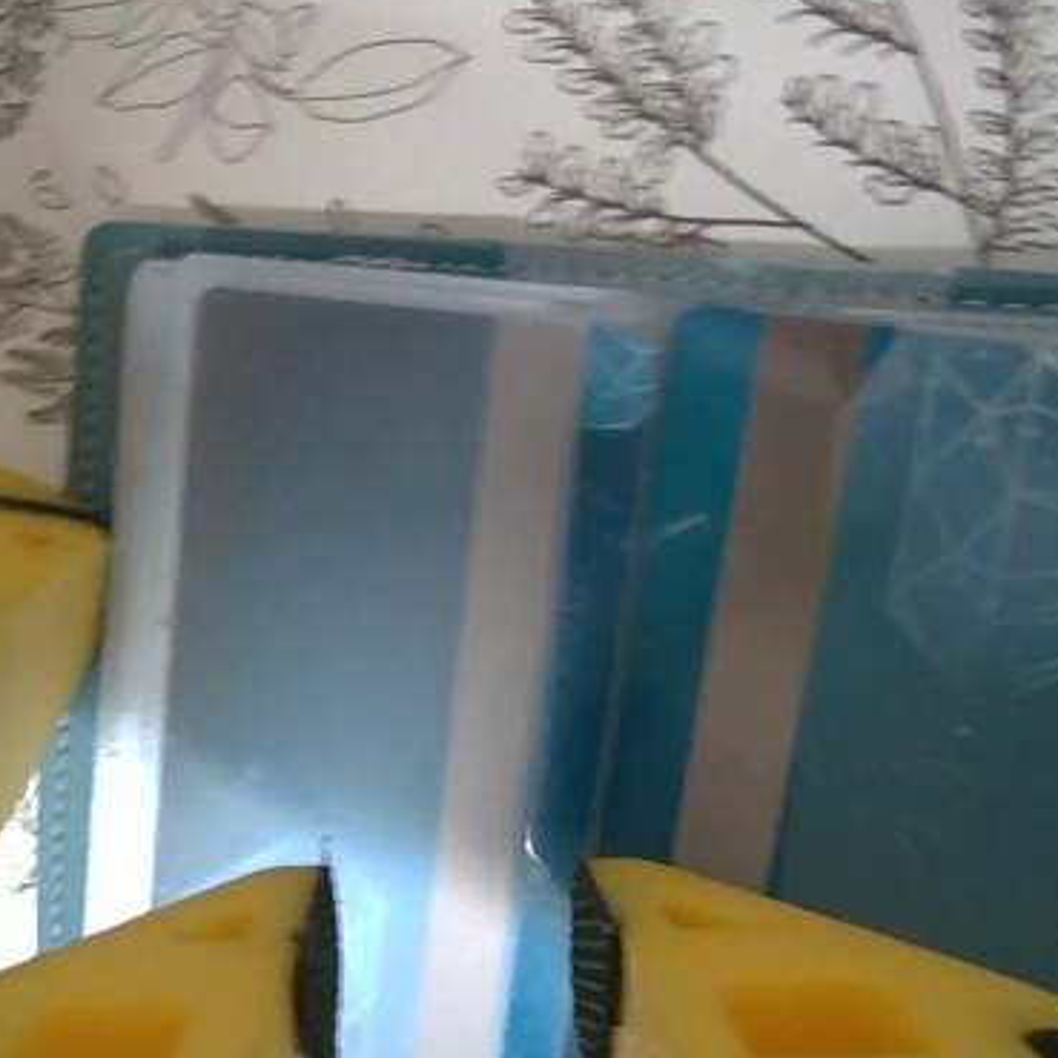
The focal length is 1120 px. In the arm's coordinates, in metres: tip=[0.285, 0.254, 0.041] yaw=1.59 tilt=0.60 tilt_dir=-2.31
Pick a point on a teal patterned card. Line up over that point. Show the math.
Teal patterned card: pixel (1042, 660)
Spot straight below the gripper: (538, 842)
Error right in the image ≈ 0.043 m
Error up in the image ≈ 0.021 m
Image right, in the arm's axes = (cos(yaw), sin(yaw)) = (cos(1.59), sin(1.59)) = (-0.019, 1.000)
Image up, in the arm's axes = (-sin(yaw), cos(yaw)) = (-1.000, -0.019)
Move = error right * image right + error up * image up = 0.043 * (-0.019, 1.000) + 0.021 * (-1.000, -0.019) = (-0.022, 0.043) m
New position = tip + move = (0.285, 0.254) + (-0.022, 0.043) = (0.263, 0.297) m
Length of the move = sqrt((-0.022)^2 + 0.043^2) = 0.048 m
Lined up before moving (within 0.02 m)? 0.048 >= 0.02, so no
